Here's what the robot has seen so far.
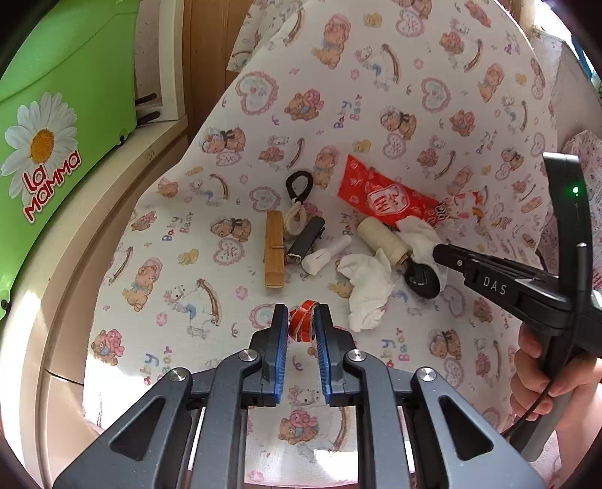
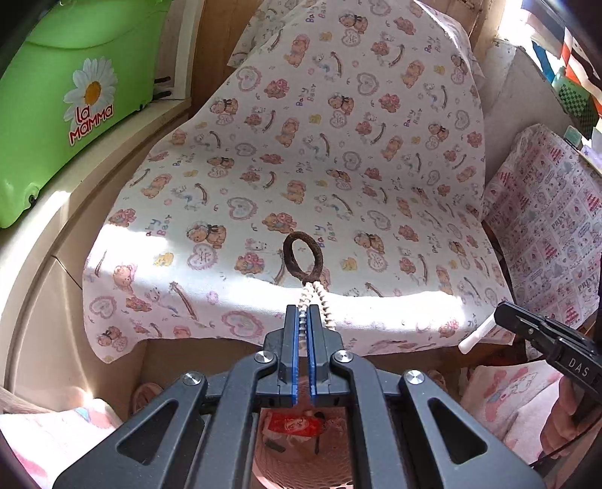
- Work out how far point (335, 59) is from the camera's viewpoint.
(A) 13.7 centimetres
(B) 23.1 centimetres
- B
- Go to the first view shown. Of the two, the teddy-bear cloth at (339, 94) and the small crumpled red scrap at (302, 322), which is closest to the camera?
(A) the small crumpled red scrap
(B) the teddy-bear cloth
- A
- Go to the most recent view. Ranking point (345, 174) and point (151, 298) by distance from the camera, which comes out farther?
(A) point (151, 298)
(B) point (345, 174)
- B
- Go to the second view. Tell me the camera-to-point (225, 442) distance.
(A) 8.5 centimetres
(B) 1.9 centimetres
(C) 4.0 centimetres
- C
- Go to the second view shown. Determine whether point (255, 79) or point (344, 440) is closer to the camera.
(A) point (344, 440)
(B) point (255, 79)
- B
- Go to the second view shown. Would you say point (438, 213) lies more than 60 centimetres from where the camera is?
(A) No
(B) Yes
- A
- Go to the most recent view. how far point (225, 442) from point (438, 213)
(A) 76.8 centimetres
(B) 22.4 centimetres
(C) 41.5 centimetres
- C
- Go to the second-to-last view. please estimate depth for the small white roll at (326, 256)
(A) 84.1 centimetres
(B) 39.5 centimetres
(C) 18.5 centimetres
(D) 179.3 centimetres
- C
